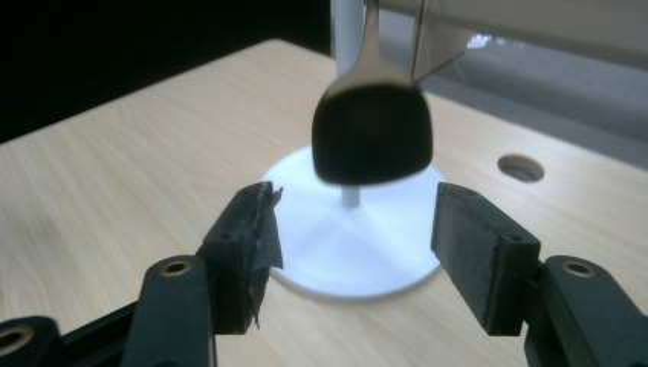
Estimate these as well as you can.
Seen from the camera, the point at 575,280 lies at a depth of 62mm.
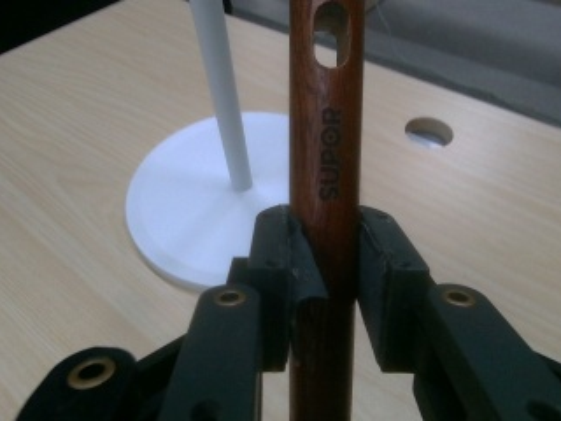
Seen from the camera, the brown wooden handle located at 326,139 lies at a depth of 92mm.
